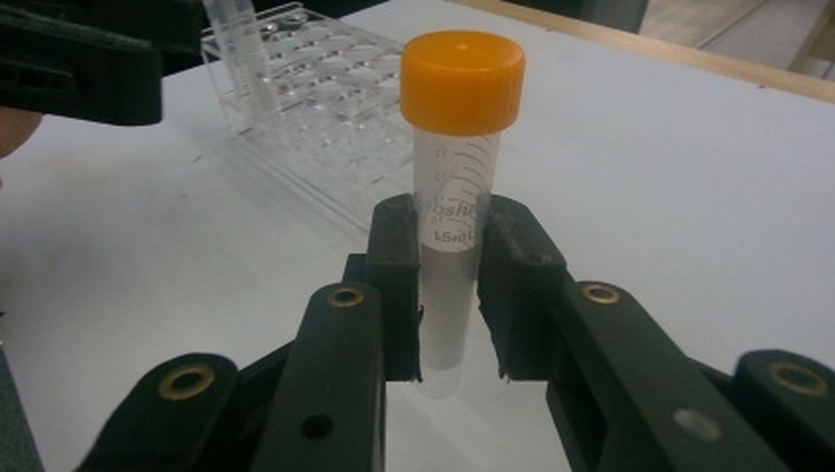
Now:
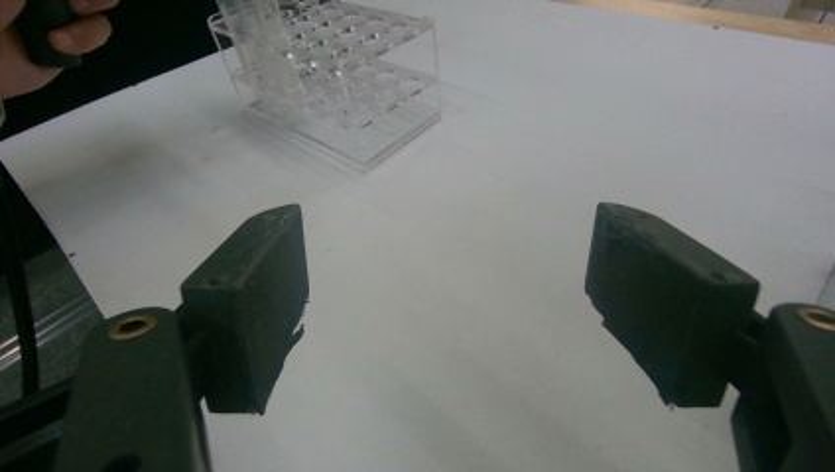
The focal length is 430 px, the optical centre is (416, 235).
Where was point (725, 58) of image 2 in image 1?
[777, 123]
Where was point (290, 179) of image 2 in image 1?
[279, 234]
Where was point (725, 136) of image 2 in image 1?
[791, 223]
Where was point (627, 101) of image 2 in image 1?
[672, 167]
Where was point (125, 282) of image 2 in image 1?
[60, 361]
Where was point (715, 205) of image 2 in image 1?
[791, 316]
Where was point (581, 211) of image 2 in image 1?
hidden
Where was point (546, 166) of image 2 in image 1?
[584, 244]
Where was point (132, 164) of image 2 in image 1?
[94, 194]
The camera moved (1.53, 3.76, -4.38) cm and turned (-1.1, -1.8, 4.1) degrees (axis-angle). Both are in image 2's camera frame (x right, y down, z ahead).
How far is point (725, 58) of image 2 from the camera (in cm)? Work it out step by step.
Same point in image 1: (777, 123)
Lens distortion: small
Corrected for the turn = (777, 123) rotated by (1.1, 1.8, -4.1) degrees = (793, 84)
Shift in x = 793 − 725 = 68 px
Pixels from centre = 793 − 416 = 377 px
Depth = (focal length × move right − pixels from centre × move ahead) / shift = (430 × 1.53 − 377 × (-4.38)) / 68 = (657.9 − (-1651.26)) / 68 = 2309.16 / 68 = 34.0 cm
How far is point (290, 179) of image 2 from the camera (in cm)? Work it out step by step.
Same point in image 1: (279, 234)
Lens distortion: small
Corrected for the turn = (279, 234) rotated by (1.1, 1.8, -4.1) degrees = (294, 235)
Shift in y = 235 − 179 = 56 px
Pixels from centre = 235 − 235 = 0 px
Depth = (focal length × move down − pixels from centre × move ahead) / shift = (430 × 3.76 − 0 × (-4.38)) / 56 = (1616.8 − 0) / 56 = 1616.8 / 56 = 28.9 cm
